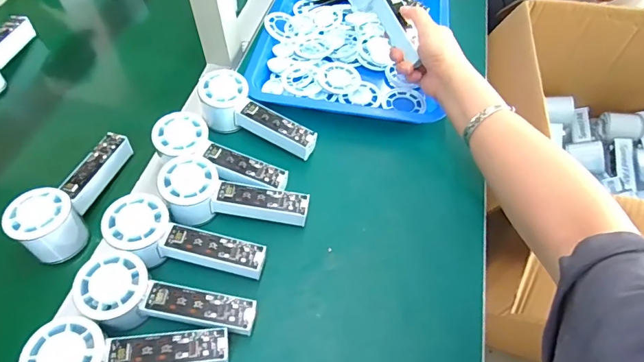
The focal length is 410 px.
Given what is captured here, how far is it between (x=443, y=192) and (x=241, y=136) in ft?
0.822

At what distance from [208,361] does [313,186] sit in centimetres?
21.4

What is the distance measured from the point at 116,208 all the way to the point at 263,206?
0.456ft

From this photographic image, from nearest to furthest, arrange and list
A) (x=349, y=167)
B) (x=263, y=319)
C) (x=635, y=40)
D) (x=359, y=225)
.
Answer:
(x=263, y=319) → (x=359, y=225) → (x=349, y=167) → (x=635, y=40)

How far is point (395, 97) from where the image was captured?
0.546 meters

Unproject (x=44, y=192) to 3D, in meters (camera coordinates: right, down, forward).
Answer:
(-0.276, 0.012, 0.401)

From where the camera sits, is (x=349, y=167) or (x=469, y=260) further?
(x=349, y=167)

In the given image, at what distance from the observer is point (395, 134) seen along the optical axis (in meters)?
0.520

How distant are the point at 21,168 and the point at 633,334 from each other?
1.979 ft

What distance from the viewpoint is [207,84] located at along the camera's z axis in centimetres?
47.4

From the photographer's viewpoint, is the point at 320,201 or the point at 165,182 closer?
the point at 165,182

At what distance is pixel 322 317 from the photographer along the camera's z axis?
0.393 meters

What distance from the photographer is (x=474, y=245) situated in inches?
16.97

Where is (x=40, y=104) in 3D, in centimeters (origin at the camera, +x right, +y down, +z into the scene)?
(-43.8, -11.9, 62.1)

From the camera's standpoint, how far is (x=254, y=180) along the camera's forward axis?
1.425 ft

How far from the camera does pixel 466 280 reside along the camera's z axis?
41.6 centimetres

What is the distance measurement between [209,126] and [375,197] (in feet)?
0.734

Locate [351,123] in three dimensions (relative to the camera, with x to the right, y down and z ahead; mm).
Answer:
(38, -75, 529)

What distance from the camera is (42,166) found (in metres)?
0.501

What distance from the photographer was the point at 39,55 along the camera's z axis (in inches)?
24.56

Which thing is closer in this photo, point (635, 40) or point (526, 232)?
point (526, 232)

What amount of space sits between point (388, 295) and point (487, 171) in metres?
0.162

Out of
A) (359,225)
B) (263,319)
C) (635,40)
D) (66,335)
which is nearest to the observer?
(66,335)
